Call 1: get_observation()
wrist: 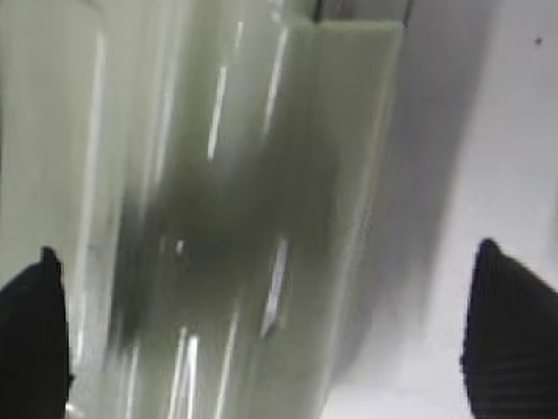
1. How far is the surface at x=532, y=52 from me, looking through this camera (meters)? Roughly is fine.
0.15 m
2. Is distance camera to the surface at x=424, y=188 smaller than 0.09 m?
no
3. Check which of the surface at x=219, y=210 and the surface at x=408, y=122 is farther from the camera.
the surface at x=408, y=122
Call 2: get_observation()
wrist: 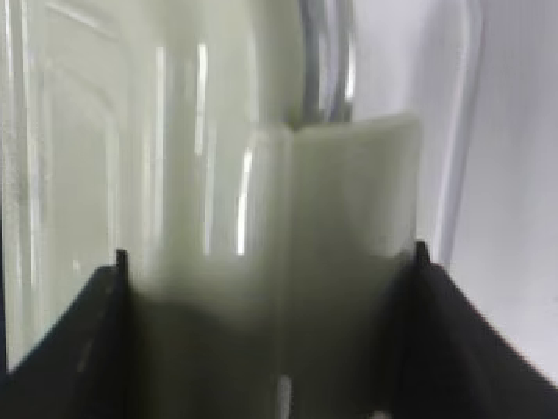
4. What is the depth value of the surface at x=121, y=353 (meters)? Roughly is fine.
0.10 m
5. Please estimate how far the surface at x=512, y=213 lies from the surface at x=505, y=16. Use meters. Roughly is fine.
0.07 m
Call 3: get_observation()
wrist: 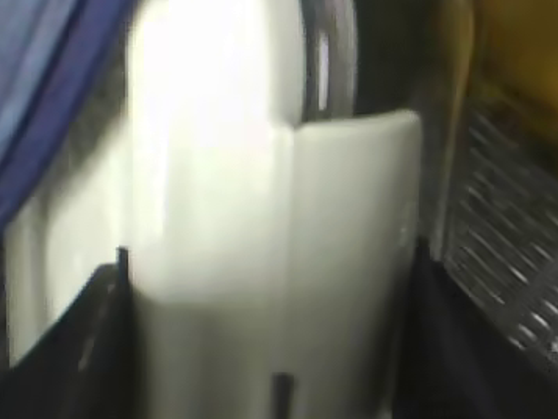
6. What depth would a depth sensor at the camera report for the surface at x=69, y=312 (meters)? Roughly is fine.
0.10 m
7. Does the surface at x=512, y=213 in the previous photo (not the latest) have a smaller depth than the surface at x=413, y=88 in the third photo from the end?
no
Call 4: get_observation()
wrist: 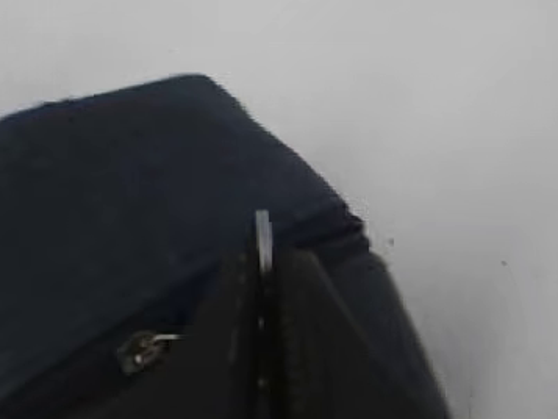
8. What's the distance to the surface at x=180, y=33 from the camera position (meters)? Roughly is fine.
0.40 m
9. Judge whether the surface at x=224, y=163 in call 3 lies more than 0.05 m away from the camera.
yes
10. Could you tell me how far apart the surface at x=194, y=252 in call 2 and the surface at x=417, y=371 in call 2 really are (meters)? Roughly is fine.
0.03 m
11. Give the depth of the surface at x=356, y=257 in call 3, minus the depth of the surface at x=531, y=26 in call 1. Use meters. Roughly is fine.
-0.05 m
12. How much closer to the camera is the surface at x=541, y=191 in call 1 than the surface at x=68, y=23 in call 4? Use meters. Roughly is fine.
0.25 m
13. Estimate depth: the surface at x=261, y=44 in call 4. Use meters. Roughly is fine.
0.40 m
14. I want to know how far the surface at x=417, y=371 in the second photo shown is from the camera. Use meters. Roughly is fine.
0.10 m
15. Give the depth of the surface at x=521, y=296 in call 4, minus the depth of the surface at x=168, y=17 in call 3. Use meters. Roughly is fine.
0.24 m
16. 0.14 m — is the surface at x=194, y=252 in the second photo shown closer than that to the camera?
yes
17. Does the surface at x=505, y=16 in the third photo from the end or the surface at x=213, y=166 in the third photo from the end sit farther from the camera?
the surface at x=505, y=16 in the third photo from the end
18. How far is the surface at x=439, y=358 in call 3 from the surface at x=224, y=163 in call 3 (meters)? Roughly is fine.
0.03 m
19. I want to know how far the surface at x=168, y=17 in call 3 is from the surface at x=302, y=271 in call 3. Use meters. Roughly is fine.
0.04 m
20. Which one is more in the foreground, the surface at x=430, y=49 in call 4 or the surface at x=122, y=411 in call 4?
the surface at x=122, y=411 in call 4
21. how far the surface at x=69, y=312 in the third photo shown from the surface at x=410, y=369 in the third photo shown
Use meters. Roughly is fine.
0.04 m
